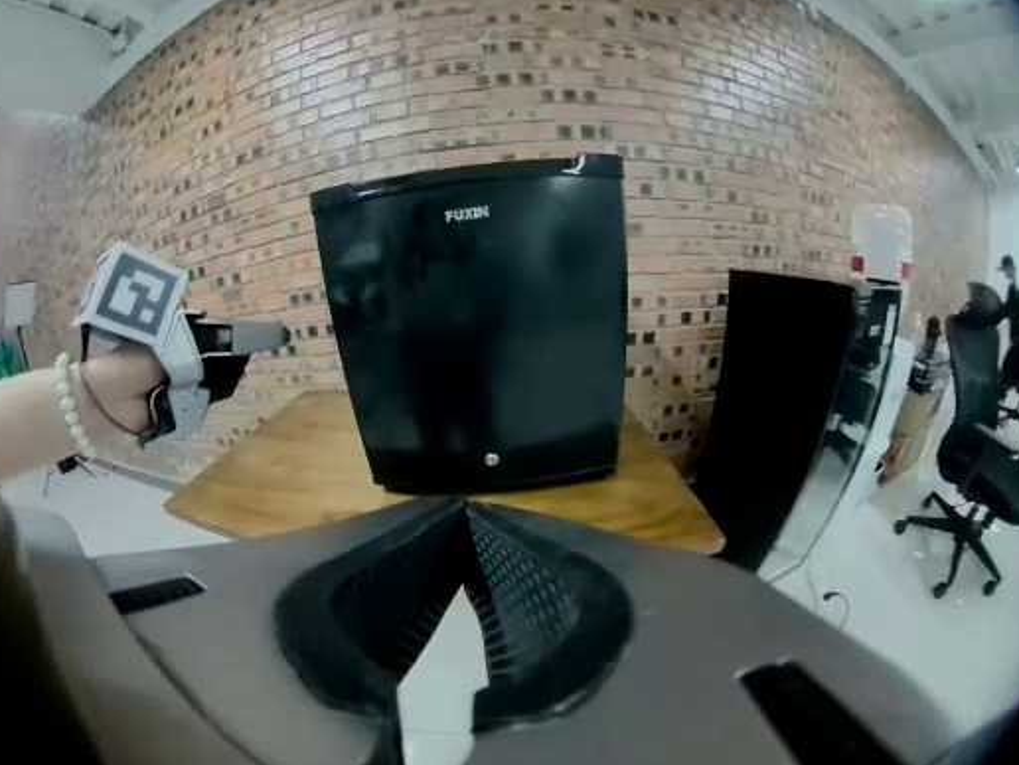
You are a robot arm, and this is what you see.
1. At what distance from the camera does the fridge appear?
38.5 cm.
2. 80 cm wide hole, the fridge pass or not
Yes.
